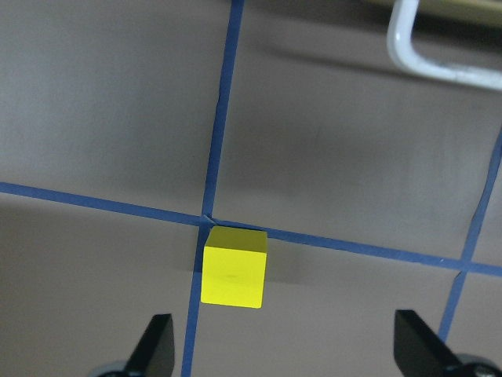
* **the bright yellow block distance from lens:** 0.294 m
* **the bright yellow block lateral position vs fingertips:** left by 0.029 m
